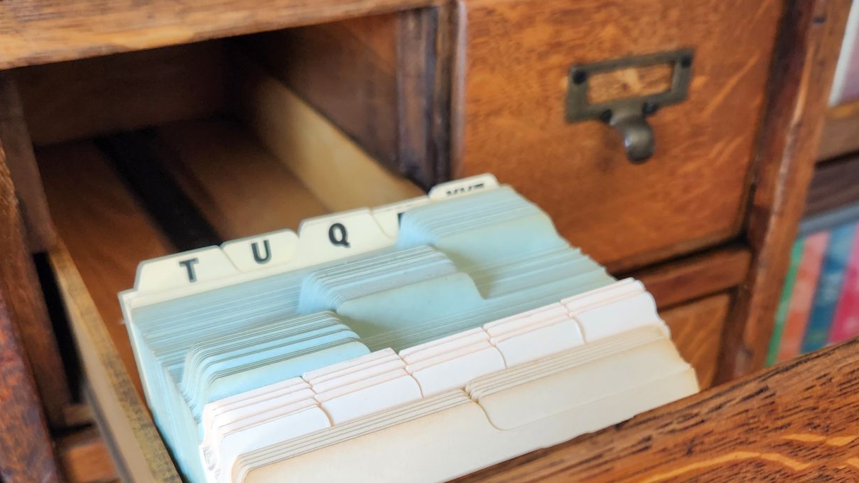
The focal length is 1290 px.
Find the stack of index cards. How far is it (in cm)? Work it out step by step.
Location: (383, 356)
Opposite edges: (146, 395), (654, 310)
Span in the image = sqrt((654 - 146)^2 + (395 - 310)^2) = 515 px
True span: about 14.1 cm
Depth = focal length * true span / span in the image = 1290 * 14.1 / 515 = 35.3 cm
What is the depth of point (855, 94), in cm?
63.2
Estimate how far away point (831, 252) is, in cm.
71.5
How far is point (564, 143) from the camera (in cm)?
49.1
